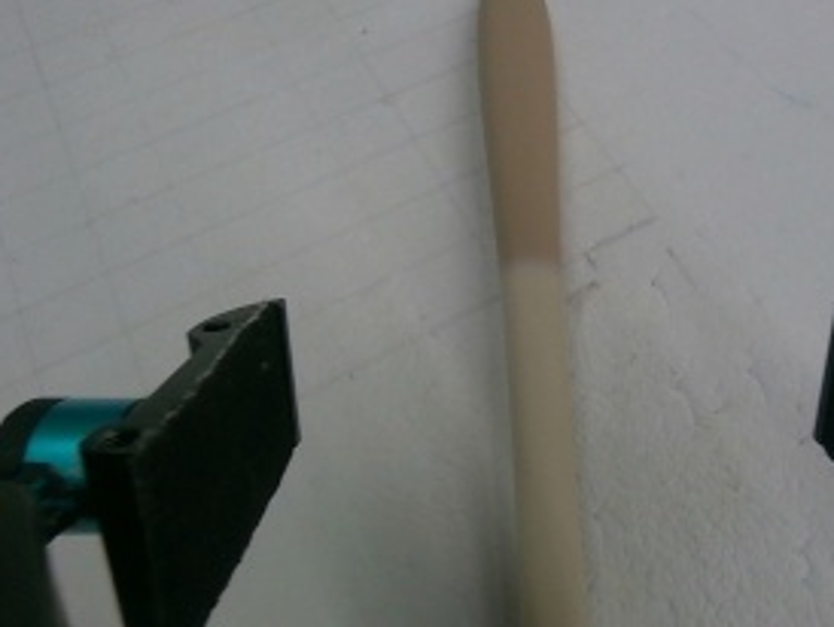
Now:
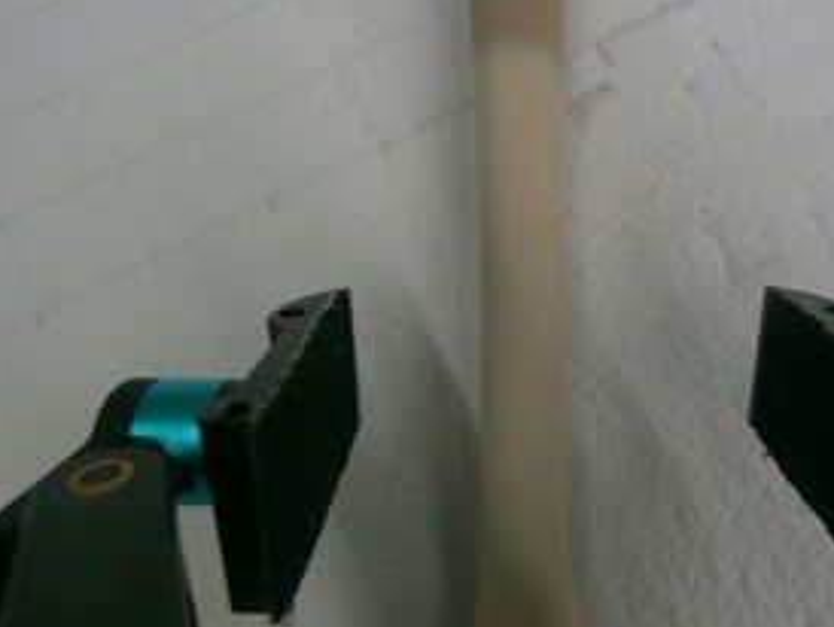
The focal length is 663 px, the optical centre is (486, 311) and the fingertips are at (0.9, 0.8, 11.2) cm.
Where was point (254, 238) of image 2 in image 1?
[336, 402]
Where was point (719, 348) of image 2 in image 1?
[693, 474]
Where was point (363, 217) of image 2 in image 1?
[418, 384]
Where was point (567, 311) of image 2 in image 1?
[574, 449]
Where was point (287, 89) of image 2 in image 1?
[361, 292]
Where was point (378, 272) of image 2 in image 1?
[433, 424]
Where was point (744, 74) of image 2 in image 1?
[693, 272]
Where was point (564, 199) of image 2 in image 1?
[568, 366]
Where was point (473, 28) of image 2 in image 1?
[495, 246]
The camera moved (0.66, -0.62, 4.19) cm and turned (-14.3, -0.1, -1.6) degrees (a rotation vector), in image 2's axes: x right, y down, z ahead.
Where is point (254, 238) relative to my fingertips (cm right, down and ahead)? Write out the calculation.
Match in image 1: (336, 402)
Lens distortion: small
Without the rotation = (336, 402) rotated by (14.3, 0.1, 1.6) degrees = (337, 231)
Shift in x = 337 − 254 = 83 px
Pixels from centre = 337 − 486 = -149 px
Depth = (focal length × move right − pixels from centre × move ahead) / shift = (663 × 0.66 − (-149) × 4.19) / 83 = (437.58 − (-624.31)) / 83 = 1061.89 / 83 = 12.8 cm
Right of the camera = (x − centre x) × depth / focal length = (254 − 486) × 12.8 / 663 = -4.5 cm
Down from the camera = (y − centre y) × depth / focal length = (238 − 311) × 12.8 / 663 = -1.4 cm
Offset = (right, down, depth) − fingertips = (-4.5, -1.4, 12.8) − (0.9, 0.8, 11.2) = (-5.4, -2.2, 1.6) cm
Between the fingers? no
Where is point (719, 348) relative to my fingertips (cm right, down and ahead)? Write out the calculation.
Match in image 1: (693, 474)
Lens distortion: small
Without the rotation = (693, 474) rotated by (14.3, 0.1, 1.6) degrees = (686, 311)
Shift in y = 311 − 348 = -37 px
Pixels from centre = 311 − 311 = 0 px
Depth = (focal length × move down − pixels from centre × move ahead) / shift = (663 × (-0.62) − 0 × 4.19) / (-37) = (-411.06 − 0) / (-37) = -411.06 / (-37) = 11.1 cm
Right of the camera = (x − centre x) × depth / focal length = (719 − 486) × 11.1 / 663 = 3.9 cm
Down from the camera = (y − centre y) × depth / focal length = (348 − 311) × 11.1 / 663 = 0.6 cm
Offset = (right, down, depth) − fingertips = (3.9, 0.6, 11.1) − (0.9, 0.8, 11.2) = (3.0, -0.2, -0.1) cm
Between the fingers? maybe
